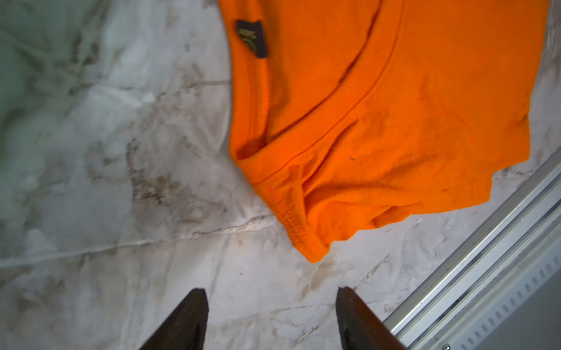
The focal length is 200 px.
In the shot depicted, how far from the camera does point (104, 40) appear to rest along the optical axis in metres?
0.112

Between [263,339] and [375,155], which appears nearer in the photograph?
[375,155]

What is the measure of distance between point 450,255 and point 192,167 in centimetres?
25.7

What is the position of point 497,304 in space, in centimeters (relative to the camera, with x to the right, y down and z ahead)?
(25.4, 14.2, 24.2)

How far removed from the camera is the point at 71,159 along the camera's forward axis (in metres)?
0.120

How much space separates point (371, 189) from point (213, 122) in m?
0.115

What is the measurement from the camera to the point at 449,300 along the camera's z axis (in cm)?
22.6

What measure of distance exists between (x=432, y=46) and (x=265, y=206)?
0.148 metres

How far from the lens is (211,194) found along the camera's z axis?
14.3cm

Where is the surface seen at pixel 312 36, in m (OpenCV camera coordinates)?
(0.018, -0.074, 0.119)

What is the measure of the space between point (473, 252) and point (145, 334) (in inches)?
12.54

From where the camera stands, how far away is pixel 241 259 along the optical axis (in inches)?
6.26

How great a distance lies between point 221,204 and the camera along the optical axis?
0.146 m

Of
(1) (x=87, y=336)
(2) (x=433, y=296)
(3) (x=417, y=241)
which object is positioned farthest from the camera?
(2) (x=433, y=296)

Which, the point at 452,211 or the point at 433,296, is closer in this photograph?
the point at 452,211

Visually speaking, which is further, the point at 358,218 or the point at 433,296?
the point at 433,296

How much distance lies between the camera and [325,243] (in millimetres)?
148

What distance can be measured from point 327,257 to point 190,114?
0.150 metres

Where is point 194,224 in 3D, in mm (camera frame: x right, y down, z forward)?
(-62, 34, 145)

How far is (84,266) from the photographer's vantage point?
5.28 inches

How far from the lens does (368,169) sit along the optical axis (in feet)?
0.469

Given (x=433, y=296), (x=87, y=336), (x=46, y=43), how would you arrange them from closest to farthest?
1. (x=46, y=43)
2. (x=87, y=336)
3. (x=433, y=296)

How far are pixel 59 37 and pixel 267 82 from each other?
0.372 feet
